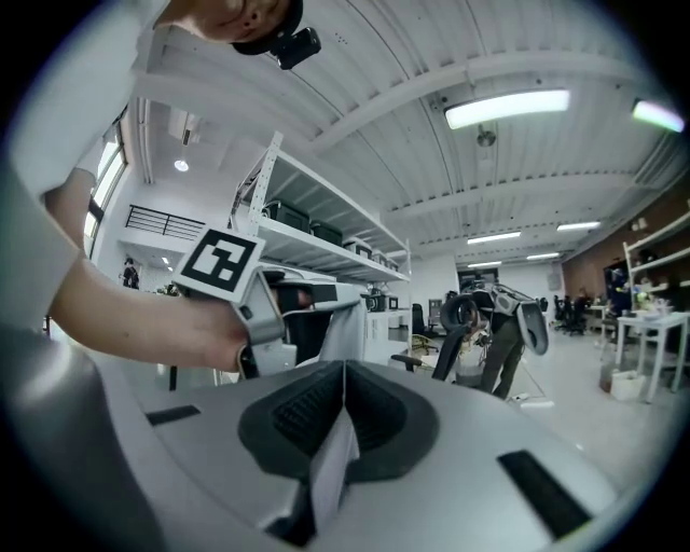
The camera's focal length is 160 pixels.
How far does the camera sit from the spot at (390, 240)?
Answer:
~1874 millimetres.
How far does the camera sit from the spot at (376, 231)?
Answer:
~1646 millimetres.
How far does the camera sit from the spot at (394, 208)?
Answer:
~2977 millimetres.
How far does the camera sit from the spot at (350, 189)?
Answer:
~2239 millimetres.
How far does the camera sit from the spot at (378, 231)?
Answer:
~1642 millimetres.
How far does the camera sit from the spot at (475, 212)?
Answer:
~2661 millimetres.
